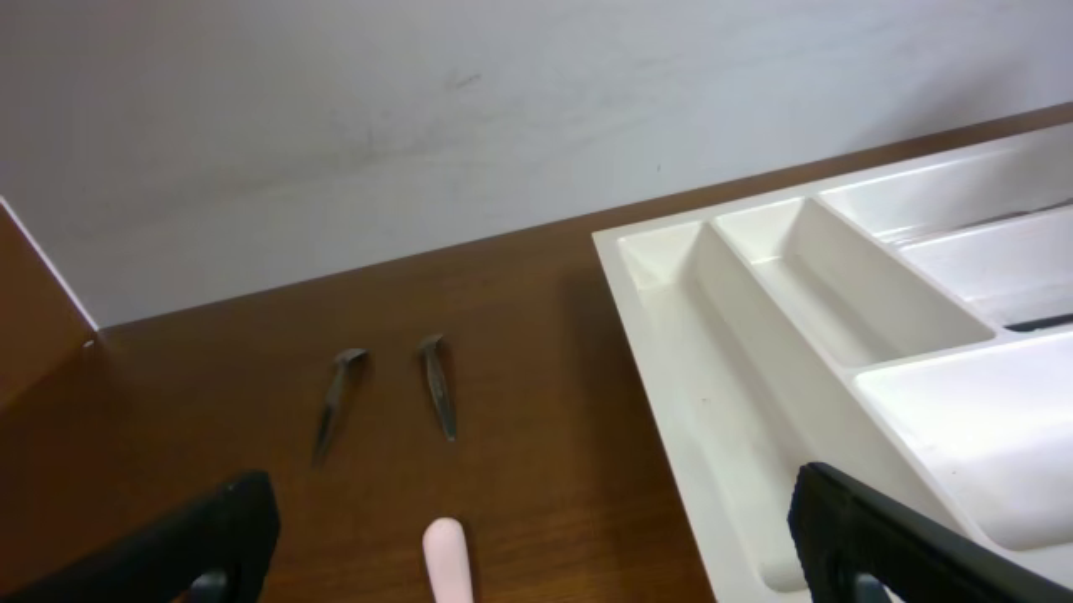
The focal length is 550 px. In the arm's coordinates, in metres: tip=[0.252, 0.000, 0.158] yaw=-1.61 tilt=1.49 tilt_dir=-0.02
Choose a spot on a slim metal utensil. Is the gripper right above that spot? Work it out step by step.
Slim metal utensil: at (433, 371)
Where the gripper would land: below the picture
Gap right in the picture ~ -0.120 m
Gap up in the picture ~ 0.270 m
Picture right, in the arm's axes = (cos(yaw), sin(yaw)) = (cos(-1.61), sin(-1.61)) = (-0.039, -0.999)
Picture up, in the arm's axes = (-sin(yaw), cos(yaw)) = (0.999, -0.039)
Move = gap right * picture right + gap up * picture up = -0.120 * (-0.039, -0.999) + 0.270 * (0.999, -0.039) = (0.274, 0.109) m
New position = tip + move = (0.252, 0.000) + (0.274, 0.109) = (0.526, 0.109) m
Length of the move = sqrt(0.274**2 + 0.109**2) = 0.295 m
Lined up (within 0.02 m)? 0.295 >= 0.02, so no
